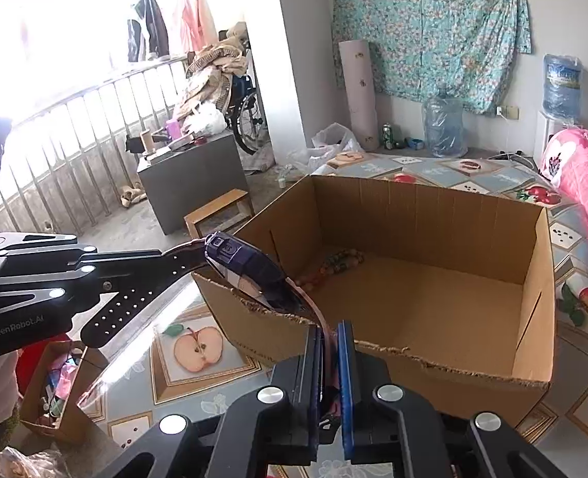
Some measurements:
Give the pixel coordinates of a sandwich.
not in view
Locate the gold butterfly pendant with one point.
not in frame
Camera-wise, the surface at (542, 356) or the surface at (452, 146), which is closer?
the surface at (542, 356)
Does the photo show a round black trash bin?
no
How far away from the viewer does the watch near (252, 277) sit (cm)? No need to be exact. Write numbers in words.
fifteen centimetres
